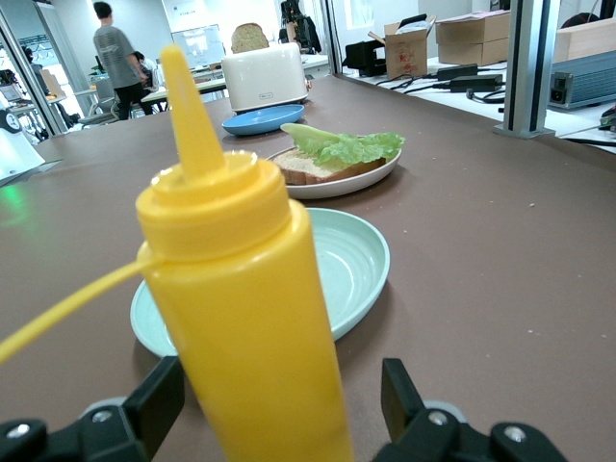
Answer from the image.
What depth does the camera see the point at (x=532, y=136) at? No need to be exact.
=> In camera coordinates, the point at (x=532, y=136) has a depth of 20 in.
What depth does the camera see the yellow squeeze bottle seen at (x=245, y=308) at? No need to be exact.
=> In camera coordinates, the yellow squeeze bottle seen at (x=245, y=308) has a depth of 3 in.
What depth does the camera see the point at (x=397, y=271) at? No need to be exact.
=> In camera coordinates, the point at (x=397, y=271) has a depth of 12 in.
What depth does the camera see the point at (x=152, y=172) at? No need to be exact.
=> In camera coordinates, the point at (x=152, y=172) has a depth of 28 in.
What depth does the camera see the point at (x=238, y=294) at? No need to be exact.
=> In camera coordinates, the point at (x=238, y=294) has a depth of 3 in.
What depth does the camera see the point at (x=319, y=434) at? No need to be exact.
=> In camera coordinates, the point at (x=319, y=434) has a depth of 5 in.
